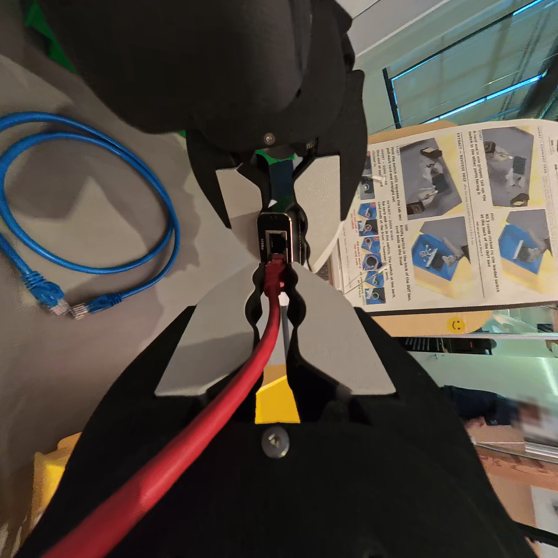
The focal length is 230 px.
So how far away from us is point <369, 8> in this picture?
245.9 cm
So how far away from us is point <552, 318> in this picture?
339.6 cm
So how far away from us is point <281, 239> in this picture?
14.2 cm
